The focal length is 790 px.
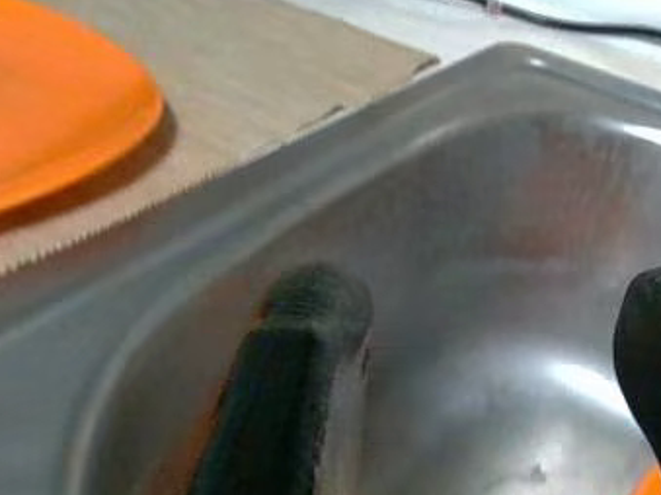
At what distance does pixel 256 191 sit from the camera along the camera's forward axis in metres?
0.290

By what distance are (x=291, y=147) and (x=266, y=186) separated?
34 mm

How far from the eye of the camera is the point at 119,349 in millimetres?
224

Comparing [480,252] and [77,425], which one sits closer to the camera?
[77,425]

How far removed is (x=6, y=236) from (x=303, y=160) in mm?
112

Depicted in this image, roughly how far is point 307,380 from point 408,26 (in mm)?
422

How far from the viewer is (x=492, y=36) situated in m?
0.463

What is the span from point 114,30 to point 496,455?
0.296m

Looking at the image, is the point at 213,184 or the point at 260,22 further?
the point at 260,22

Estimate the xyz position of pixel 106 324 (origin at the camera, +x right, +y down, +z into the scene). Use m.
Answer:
(-0.061, 0.021, 0.224)

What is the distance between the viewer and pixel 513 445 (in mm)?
422

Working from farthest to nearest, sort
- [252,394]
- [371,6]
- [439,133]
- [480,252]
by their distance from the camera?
1. [371,6]
2. [480,252]
3. [439,133]
4. [252,394]

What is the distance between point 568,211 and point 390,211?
0.115m

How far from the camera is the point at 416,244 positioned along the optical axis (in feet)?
1.200

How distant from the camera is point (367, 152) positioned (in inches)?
12.93

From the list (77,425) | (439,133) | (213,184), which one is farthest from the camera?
(439,133)

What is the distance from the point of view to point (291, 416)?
0.068m

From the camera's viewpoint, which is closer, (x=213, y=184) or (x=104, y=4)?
(x=213, y=184)

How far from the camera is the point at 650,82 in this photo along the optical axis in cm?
42.7

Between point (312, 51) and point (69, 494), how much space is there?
0.915 feet

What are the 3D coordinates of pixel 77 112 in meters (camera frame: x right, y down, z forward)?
(-0.094, -0.052, 0.308)

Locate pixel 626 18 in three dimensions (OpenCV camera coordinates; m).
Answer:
(0.186, -0.145, 0.466)

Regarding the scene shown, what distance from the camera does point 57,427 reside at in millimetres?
195
